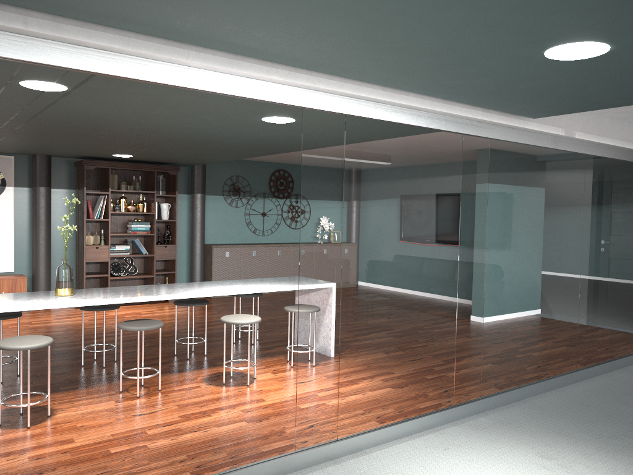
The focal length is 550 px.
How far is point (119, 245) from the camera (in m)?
7.695
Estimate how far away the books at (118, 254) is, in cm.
770.2
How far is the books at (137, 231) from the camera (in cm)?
789.6
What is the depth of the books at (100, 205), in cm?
754.0
